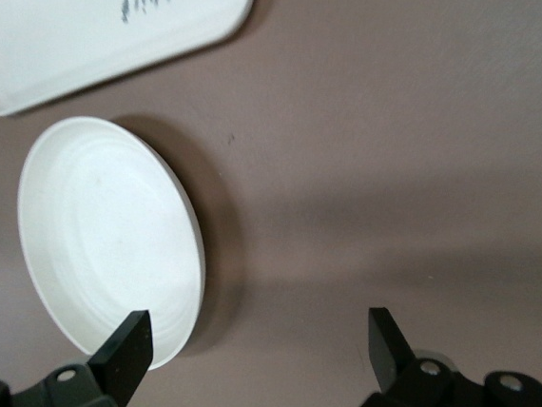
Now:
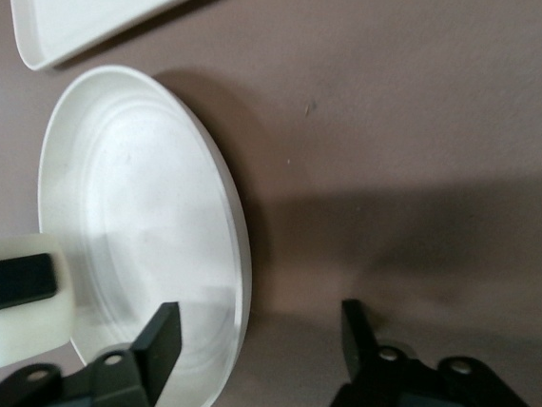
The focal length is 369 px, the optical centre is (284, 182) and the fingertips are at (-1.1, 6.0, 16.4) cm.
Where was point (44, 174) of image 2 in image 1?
[23, 200]
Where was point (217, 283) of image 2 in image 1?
[182, 269]
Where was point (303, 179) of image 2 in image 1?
[231, 185]
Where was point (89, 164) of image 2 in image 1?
[63, 189]
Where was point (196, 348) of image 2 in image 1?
[168, 313]
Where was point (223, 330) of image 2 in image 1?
[188, 297]
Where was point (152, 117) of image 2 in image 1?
[116, 150]
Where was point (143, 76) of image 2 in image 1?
[106, 122]
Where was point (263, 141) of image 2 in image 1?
[202, 162]
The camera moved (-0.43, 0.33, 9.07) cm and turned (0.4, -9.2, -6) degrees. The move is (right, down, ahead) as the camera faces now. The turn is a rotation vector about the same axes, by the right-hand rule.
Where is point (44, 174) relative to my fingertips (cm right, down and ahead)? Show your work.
Same point in image 1: (23, 200)
Lens distortion: small
Without the rotation = (23, 200) rotated by (-0.4, 9.2, 6) degrees = (103, 179)
Shift in x = 103 - 44 = 59 px
Pixels from centre = 103 - 284 = -181 px
Depth = (focal length · move right - pixels from centre · move ahead) / shift = (369 · (-0.43) - (-181) · 9.07) / 59 = (-158.67 - (-1641.67)) / 59 = 1483 / 59 = 25.1 cm
Right of the camera ≈ -16.5 cm
Down from the camera ≈ -0.5 cm
Offset = (right, down, depth) - fingertips = (-16.5, -0.5, 25.1) - (-1.1, 6.0, 16.4) = (-15.4, -6.5, 8.7) cm
Between the fingers? no
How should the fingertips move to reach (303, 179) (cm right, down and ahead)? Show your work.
Same point in image 1: (231, 185)
Lens distortion: small
Without the rotation = (231, 185) rotated by (-0.4, 9.2, 6) degrees = (290, 185)
Shift in x = 290 - 303 = -13 px
Pixels from centre = 290 - 284 = 6 px
Depth = (focal length · move right - pixels from centre · move ahead) / shift = (369 · (-0.43) - 6 · 9.07) / (-13) = (-158.67 - 54.42) / (-13) = -213.09 / (-13) = 16.4 cm
Right of the camera = (x - centre x) · depth / focal length = (303 - 284) · 16.4 / 369 = 0.8 cm
Down from the camera = (y - centre y) · depth / focal length = (179 - 182) · 16.4 / 369 = -0.1 cm
Offset = (right, down, depth) - fingertips = (0.8, -0.1, 16.4) - (-1.1, 6.0, 16.4) = (1.9, -6.1, 0.0) cm
Between the fingers? no
